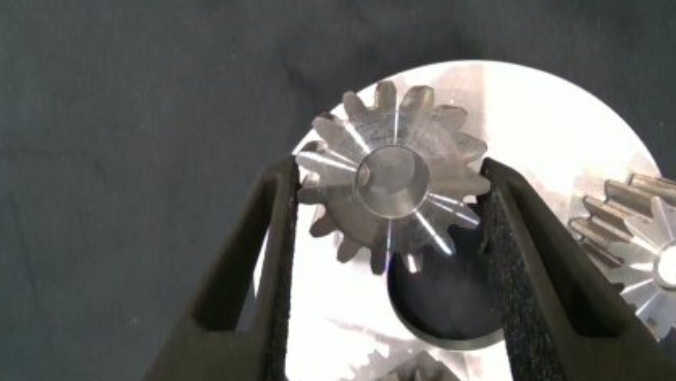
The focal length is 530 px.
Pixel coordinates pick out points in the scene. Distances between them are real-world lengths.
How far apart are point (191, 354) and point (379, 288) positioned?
10.6 cm

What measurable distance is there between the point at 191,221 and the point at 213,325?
9.9 cm

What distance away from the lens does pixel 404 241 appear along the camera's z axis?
116mm

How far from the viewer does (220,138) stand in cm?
17.0

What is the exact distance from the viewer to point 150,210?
0.573ft

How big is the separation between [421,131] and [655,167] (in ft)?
0.314

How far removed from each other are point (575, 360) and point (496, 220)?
0.040m

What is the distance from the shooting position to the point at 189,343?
7.4 cm

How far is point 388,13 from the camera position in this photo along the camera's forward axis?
0.530ft

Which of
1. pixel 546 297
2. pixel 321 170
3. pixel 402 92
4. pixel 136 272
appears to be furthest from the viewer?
pixel 136 272

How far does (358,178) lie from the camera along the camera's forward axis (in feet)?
0.373

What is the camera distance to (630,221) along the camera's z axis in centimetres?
13.7

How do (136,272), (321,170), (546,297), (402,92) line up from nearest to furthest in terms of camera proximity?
1. (546,297)
2. (321,170)
3. (402,92)
4. (136,272)

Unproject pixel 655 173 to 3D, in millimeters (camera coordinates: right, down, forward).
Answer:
(99, -5, 162)

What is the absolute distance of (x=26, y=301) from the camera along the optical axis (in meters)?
0.182

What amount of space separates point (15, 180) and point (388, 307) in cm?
13.1

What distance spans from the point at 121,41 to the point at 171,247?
68mm

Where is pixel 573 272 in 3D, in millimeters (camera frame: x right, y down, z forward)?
(40, 14, 89)

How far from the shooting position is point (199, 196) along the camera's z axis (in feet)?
0.569

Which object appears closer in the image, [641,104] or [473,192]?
[473,192]

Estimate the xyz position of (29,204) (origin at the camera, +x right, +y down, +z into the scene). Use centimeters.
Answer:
(-10.3, 0.5, 17.5)

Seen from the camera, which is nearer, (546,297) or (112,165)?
(546,297)

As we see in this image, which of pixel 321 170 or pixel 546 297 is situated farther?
pixel 321 170
